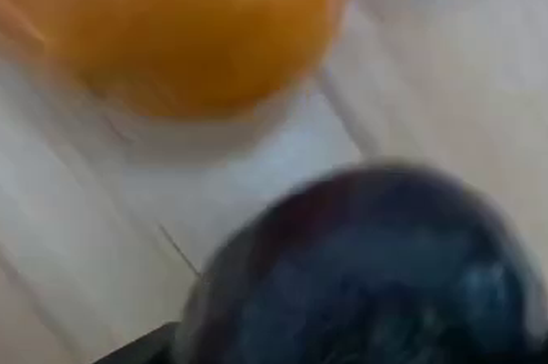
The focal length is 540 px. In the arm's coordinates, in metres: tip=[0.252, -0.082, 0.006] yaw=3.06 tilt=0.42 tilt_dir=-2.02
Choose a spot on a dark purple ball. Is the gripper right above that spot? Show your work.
Dark purple ball: at (359, 351)
Going straight down, the gripper lands at: (364, 350)
Error right in the picture ≈ -0.009 m
Error up in the picture ≈ 0.004 m
Picture right, in the arm's axes = (cos(yaw), sin(yaw)) = (cos(3.06), sin(3.06)) = (-0.997, 0.082)
Picture up, in the arm's axes = (-sin(yaw), cos(yaw)) = (-0.082, -0.997)
Move = error right × picture right + error up × picture up = -0.009 × (-0.997, 0.082) + 0.004 × (-0.082, -0.997) = (0.009, -0.005) m
New position = tip + move = (0.252, -0.082) + (0.009, -0.005) = (0.261, -0.087) m
Length of the move = √(0.009² + (-0.005)²) = 0.010 m
Lined up (within 0.02 m)? 0.010 < 0.02, so yes
